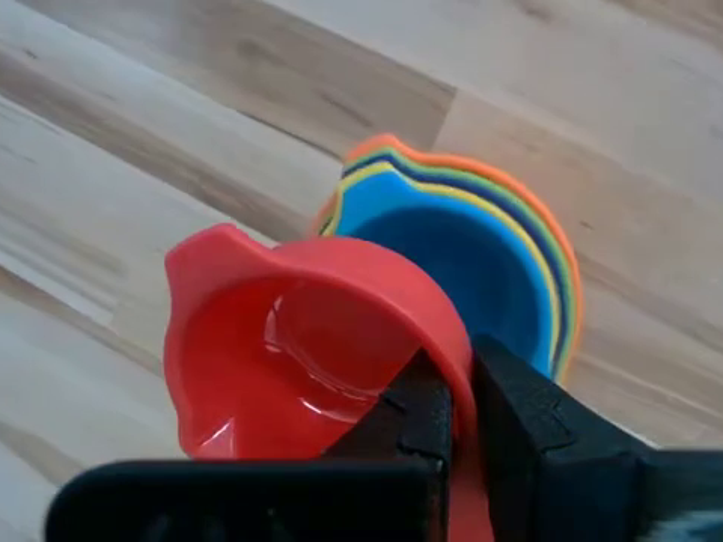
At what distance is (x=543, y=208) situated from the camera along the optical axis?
0.573ft

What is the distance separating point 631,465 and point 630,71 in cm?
15.9

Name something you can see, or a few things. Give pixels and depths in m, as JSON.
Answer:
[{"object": "red-pink measuring cup", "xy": [292, 362], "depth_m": 0.127}]

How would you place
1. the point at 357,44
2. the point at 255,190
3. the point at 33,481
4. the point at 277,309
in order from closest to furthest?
the point at 277,309 < the point at 357,44 < the point at 255,190 < the point at 33,481

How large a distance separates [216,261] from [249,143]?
126mm

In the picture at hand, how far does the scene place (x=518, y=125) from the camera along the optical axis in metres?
0.171

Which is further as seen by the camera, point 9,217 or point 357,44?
point 9,217

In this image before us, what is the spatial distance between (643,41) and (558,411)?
0.468 ft

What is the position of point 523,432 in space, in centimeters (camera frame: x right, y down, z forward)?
(2.1, 2.1, 6.2)

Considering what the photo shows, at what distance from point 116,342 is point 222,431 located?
7.01 inches

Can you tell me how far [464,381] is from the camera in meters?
0.084

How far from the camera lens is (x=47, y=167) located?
0.833ft

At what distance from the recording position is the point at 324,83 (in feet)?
0.635

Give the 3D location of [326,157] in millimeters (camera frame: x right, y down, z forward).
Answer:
(-14, -46, 201)

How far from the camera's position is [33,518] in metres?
0.331

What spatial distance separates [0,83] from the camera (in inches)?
9.87

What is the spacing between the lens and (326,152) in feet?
0.657
